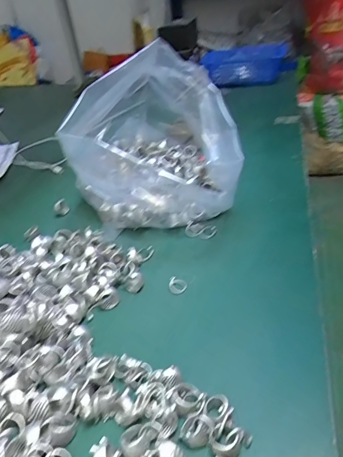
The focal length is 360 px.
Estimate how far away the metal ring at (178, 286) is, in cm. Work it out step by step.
Opposite edges: (168, 285), (187, 285)
True size: about 2.3 cm
Size in the image = 187 - 168 = 19 px
Depth = focal length * true size / size in the image = 360 * 2.3 / 19 = 43.6 cm
